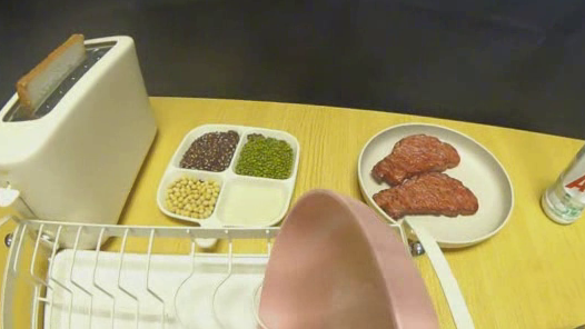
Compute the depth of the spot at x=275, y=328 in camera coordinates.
about 245 millimetres
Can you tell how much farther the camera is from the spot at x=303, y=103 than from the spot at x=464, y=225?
about 196 millimetres
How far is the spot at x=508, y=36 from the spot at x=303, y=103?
about 342 millimetres
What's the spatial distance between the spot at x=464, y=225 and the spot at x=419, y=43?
about 311 millimetres
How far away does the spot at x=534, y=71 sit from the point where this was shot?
about 483 millimetres
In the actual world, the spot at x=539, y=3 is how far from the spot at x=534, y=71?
about 141 millimetres
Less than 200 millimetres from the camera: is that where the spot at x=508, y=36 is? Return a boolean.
false
